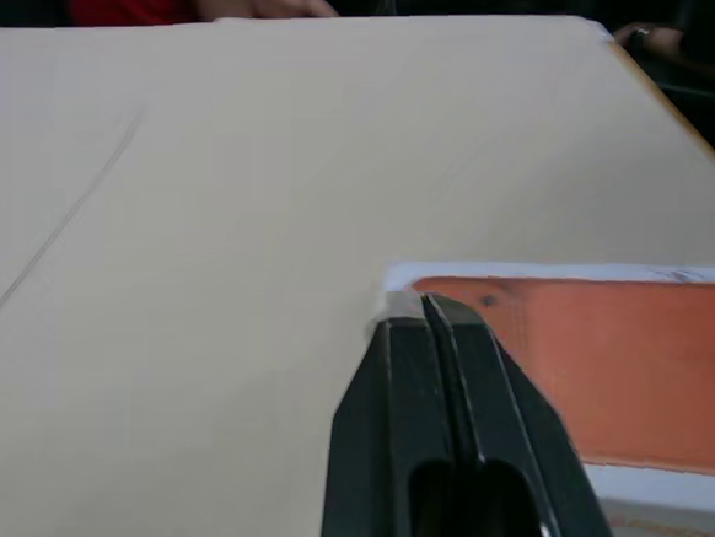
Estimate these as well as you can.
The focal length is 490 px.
From where the picture was taken, pixel x=52, y=266 is about 26.7 cm away.
Pixel x=285, y=20 is at a depth of 61.1 cm.
The straight-line distance between pixel x=285, y=20 and pixel x=490, y=387 is 64.8 cm.
Along the camera's viewing axis, pixel x=679, y=529 is 10.8 cm out.
Pixel x=490, y=387 has a depth from the camera of 6.4 cm.
From where the picture was taken, pixel x=150, y=113 is about 40.1 cm away.
